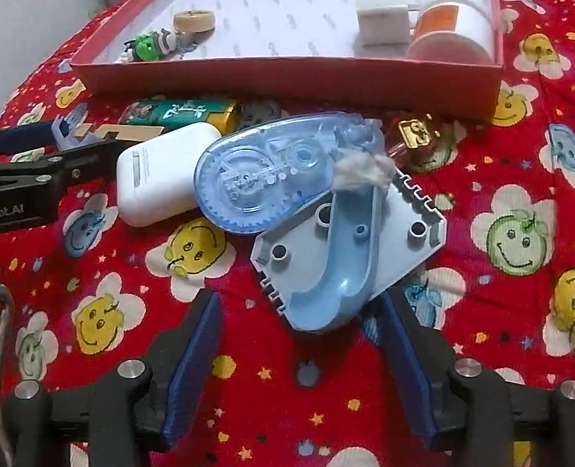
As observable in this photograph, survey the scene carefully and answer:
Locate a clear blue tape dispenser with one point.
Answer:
(259, 175)

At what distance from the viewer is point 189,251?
15.6cm

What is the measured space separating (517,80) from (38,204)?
23.9cm

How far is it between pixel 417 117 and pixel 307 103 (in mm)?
58

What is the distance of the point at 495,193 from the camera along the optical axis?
0.132 m

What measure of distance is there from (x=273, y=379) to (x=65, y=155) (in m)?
0.145

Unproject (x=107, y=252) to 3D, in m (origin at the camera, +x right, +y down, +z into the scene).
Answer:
(-0.088, 0.011, 0.167)

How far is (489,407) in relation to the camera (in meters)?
0.063

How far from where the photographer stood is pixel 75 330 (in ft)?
0.490

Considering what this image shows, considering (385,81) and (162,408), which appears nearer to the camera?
(162,408)

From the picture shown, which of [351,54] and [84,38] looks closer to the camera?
[351,54]

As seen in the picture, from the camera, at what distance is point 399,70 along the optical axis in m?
0.141

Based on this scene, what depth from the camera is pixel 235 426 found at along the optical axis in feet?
0.383

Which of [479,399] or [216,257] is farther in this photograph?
[216,257]

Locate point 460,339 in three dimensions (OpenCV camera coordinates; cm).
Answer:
(5.8, 3.7, 11.3)

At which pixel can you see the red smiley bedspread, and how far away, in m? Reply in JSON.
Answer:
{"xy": [514, 339], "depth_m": 0.106}

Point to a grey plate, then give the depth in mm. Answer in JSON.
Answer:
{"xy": [399, 243], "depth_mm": 130}

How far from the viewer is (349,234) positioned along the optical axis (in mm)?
129

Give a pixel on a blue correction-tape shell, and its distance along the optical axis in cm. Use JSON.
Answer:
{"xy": [331, 280], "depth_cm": 12.3}

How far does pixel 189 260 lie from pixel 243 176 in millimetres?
43

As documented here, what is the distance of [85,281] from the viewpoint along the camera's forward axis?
16.2 cm
